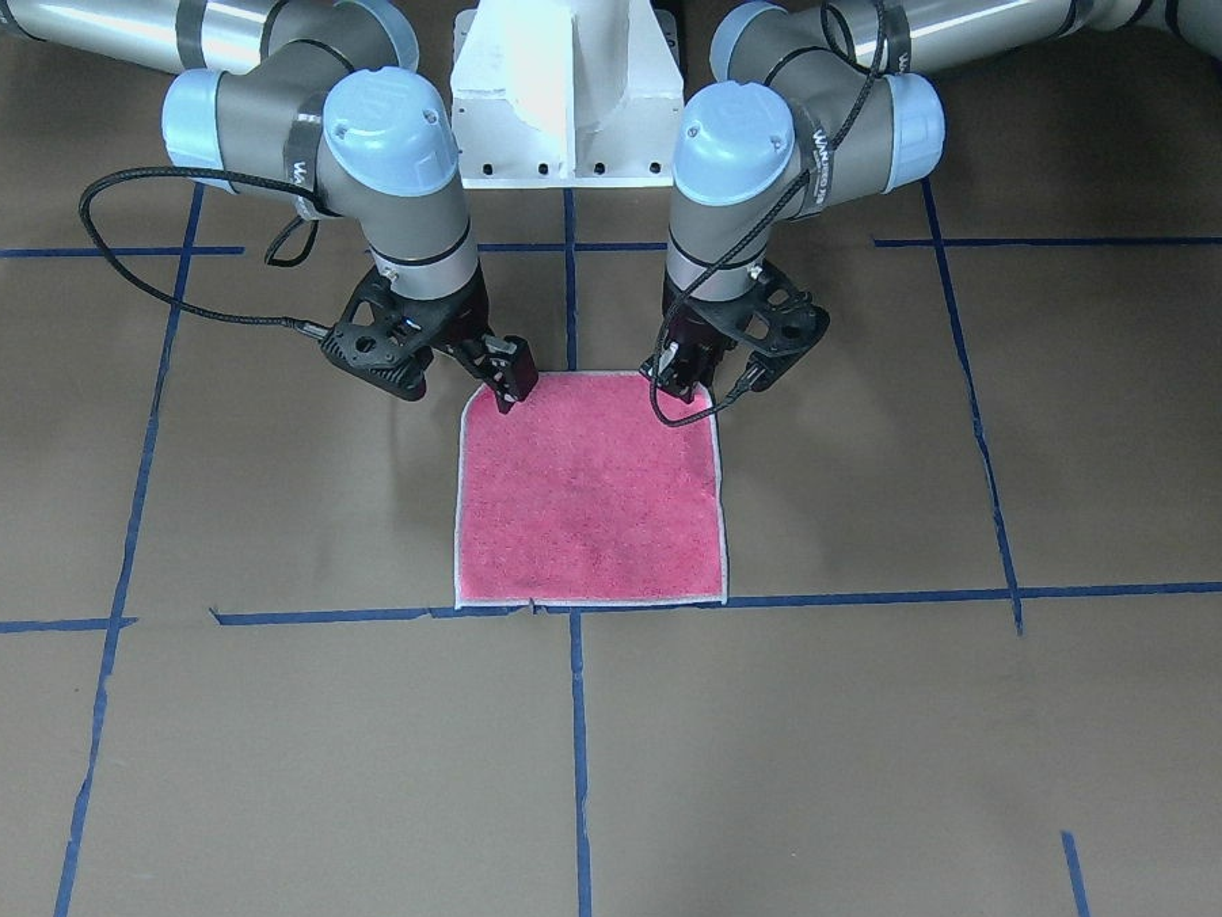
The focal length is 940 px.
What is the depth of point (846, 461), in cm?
90.9
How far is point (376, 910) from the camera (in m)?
0.727
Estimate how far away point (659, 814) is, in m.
0.762
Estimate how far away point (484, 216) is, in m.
1.014
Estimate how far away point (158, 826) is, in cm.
74.8
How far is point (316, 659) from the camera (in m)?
0.810
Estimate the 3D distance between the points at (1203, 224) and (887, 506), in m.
0.536
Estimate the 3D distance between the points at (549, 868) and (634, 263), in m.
0.596
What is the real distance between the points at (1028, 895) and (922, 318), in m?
0.551
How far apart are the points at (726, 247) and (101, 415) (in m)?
0.620
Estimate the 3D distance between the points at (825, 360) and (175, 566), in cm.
64.4
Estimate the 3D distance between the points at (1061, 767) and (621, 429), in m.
0.485
